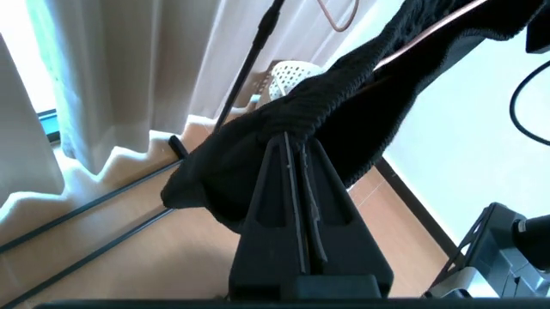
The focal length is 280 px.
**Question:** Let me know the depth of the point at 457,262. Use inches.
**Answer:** Looks like 18in.

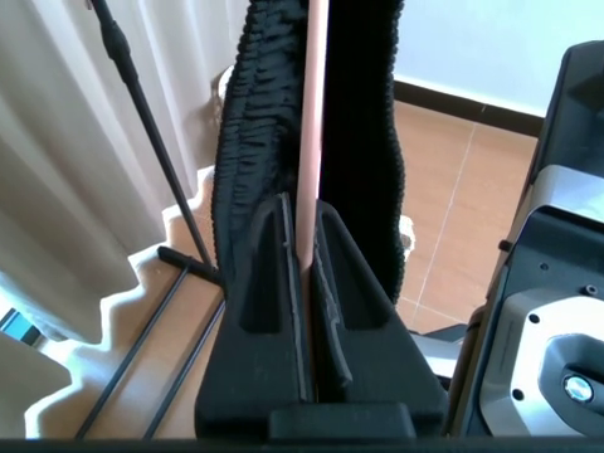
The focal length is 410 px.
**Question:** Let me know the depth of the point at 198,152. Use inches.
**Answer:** Looks like 52in.

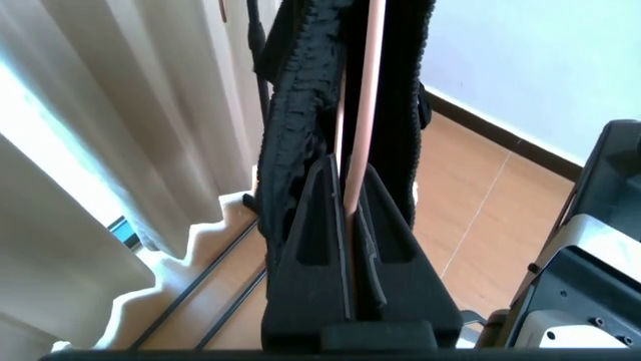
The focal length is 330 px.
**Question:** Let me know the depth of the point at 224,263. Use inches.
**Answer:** Looks like 47in.

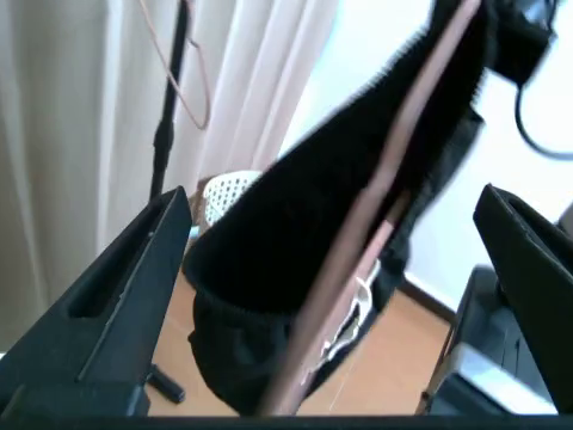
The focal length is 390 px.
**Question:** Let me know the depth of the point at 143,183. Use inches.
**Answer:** Looks like 44in.

